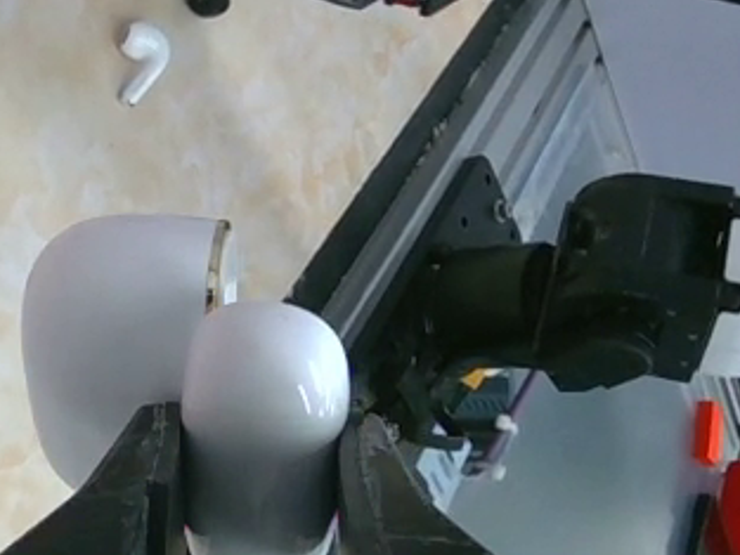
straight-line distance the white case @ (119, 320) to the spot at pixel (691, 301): 13.3 inches
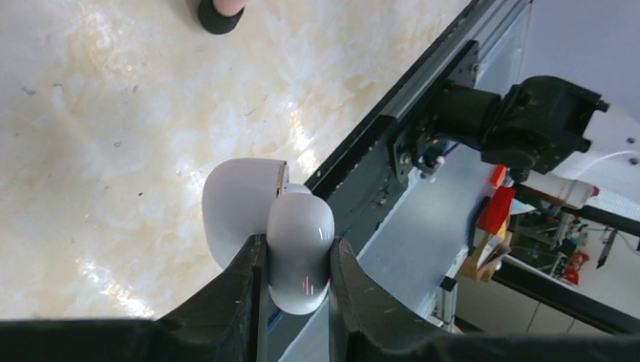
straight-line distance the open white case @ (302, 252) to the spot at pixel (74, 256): 5.5 inches
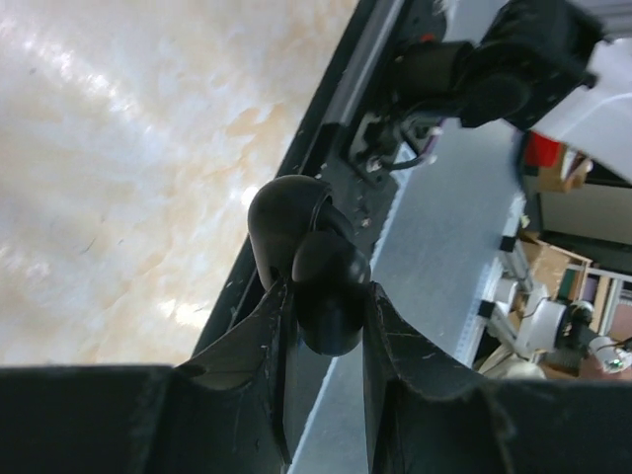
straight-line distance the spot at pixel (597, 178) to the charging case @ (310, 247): 181.9 inches
